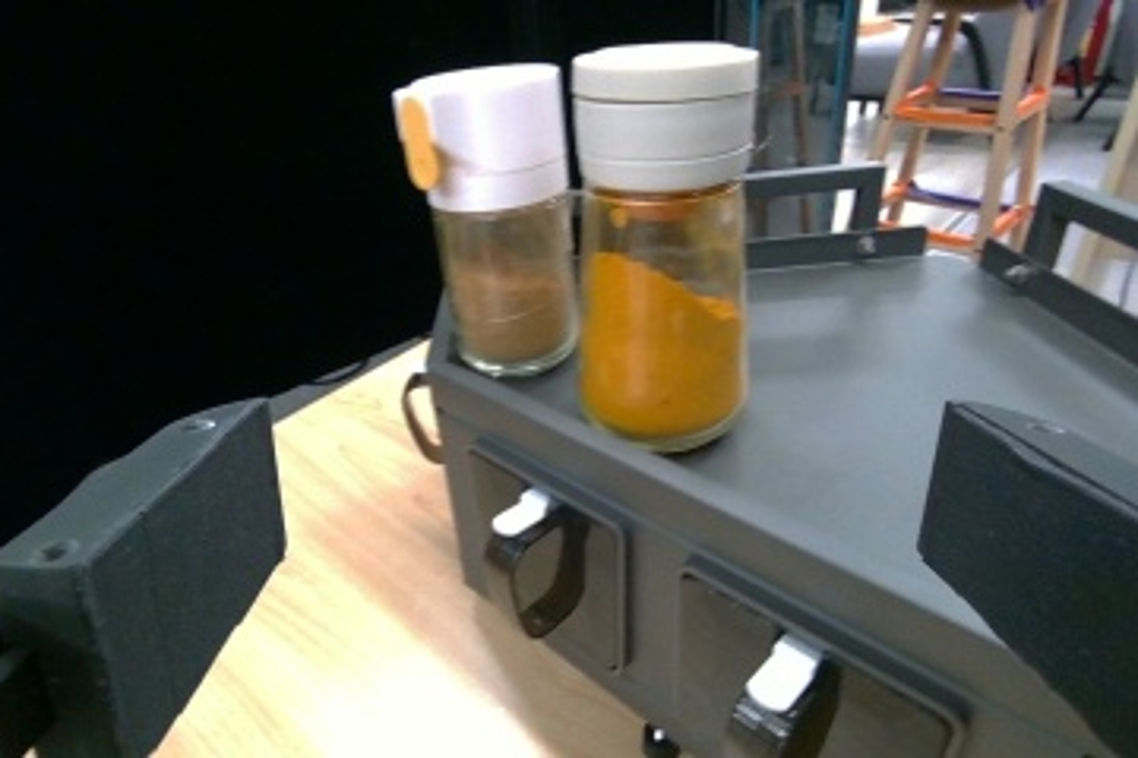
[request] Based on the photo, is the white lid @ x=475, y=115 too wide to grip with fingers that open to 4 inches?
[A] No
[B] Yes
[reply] [A]
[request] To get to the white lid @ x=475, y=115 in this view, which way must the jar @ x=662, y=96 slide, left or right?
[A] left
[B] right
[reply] [A]
